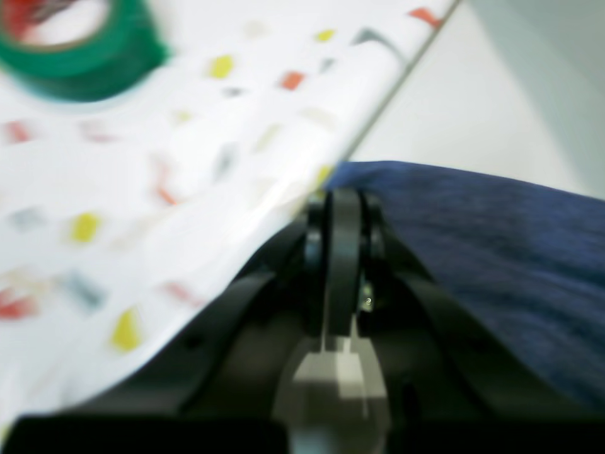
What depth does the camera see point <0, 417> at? It's roughly 0.127 m from the lens.
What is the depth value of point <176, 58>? 0.155 m from the camera.
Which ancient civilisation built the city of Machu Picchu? Machu Picchu was built by the Inca civilisation.
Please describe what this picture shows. The picture shows a dark gripper over a pale surface, with dark blue fabric to the right, and a white covering with colourful specks and a green ring-shaped object to the left.
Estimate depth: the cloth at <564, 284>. Approximately 0.131 m.
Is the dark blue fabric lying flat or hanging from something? The dark blue fabric is lying flat on a surface.
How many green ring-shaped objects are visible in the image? One ring-shaped object
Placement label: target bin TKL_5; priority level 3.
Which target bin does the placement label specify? Bin TKL_5
